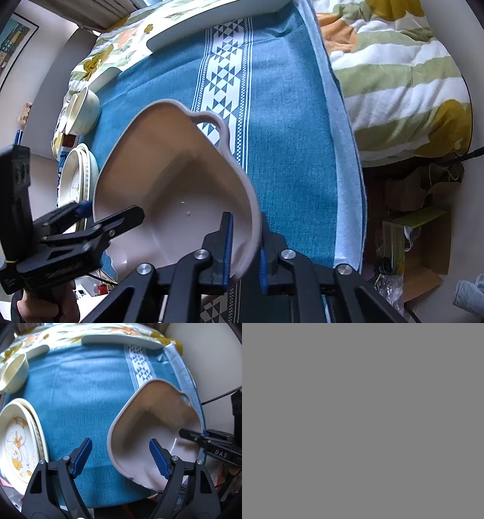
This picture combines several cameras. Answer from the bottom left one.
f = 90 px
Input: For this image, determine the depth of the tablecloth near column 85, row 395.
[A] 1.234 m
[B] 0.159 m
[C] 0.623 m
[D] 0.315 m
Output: [B]
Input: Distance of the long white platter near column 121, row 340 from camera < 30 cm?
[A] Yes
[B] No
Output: [A]
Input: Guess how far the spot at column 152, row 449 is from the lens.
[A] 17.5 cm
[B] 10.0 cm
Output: [B]
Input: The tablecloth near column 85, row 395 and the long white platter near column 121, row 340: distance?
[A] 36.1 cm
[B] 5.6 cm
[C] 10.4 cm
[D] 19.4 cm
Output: [D]
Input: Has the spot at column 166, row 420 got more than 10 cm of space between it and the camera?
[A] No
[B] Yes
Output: [B]
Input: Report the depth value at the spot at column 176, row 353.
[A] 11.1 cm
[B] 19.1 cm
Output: [B]
